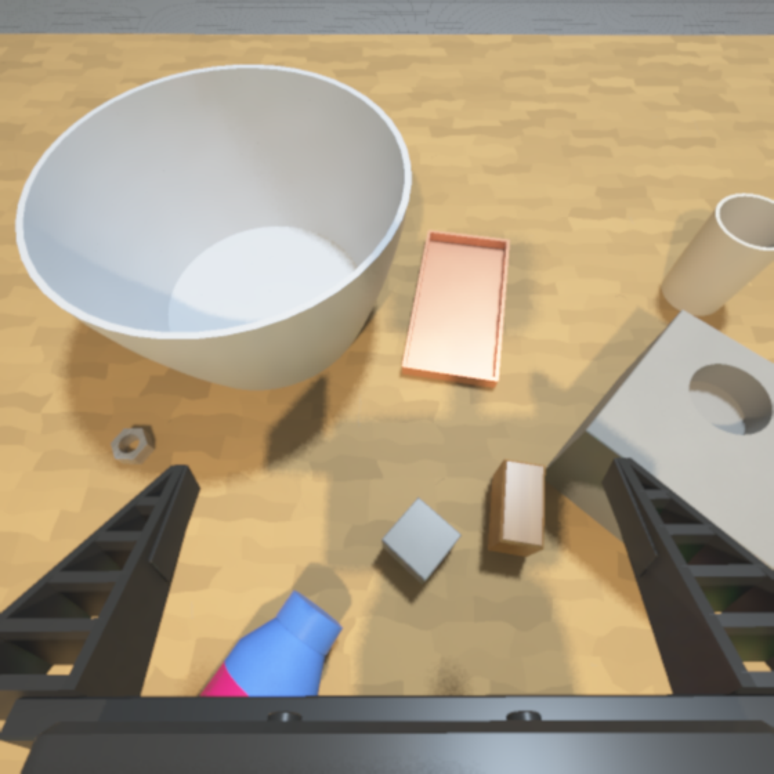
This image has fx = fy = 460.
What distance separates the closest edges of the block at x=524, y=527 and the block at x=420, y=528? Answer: Approx. 0.7 inches
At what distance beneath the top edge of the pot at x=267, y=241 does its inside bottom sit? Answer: Approx. 4.0 inches
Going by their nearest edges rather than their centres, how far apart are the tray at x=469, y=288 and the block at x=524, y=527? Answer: Approx. 2.3 inches
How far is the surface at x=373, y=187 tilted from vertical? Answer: Approx. 14°
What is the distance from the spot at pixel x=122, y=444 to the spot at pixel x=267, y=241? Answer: Approx. 7.0 inches
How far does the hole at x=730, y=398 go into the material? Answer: Approx. 0.7 inches
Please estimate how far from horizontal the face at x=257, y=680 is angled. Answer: Approx. 4°
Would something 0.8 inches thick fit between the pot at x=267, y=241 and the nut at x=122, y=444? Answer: Yes
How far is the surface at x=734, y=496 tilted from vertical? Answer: Approx. 90°
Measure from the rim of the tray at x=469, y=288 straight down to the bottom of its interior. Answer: Approx. 0.3 inches
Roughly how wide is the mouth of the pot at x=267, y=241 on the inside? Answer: Approx. 7.6 inches
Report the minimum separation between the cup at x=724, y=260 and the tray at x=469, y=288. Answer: Approx. 4.4 inches
